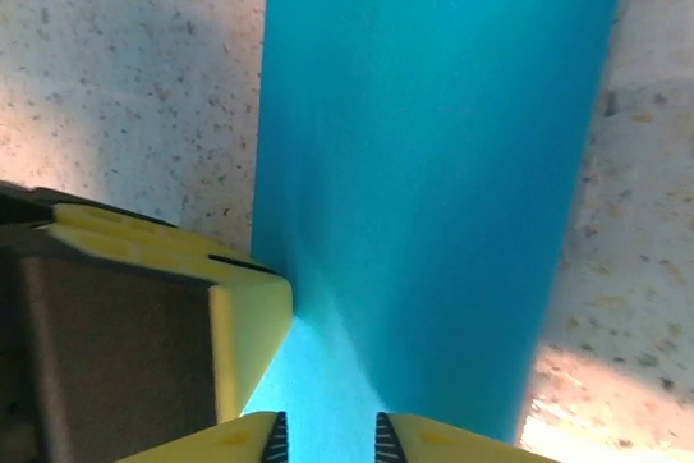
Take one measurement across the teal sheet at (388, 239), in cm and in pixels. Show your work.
True span ≈ 8.2 cm
Edge pixels: (254, 231), (559, 250)
Span in pixels = √((559 - 254)² + (250 - 231)²) = 306 px
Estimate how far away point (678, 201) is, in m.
0.094
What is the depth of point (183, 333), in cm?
10.3
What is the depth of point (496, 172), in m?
0.110
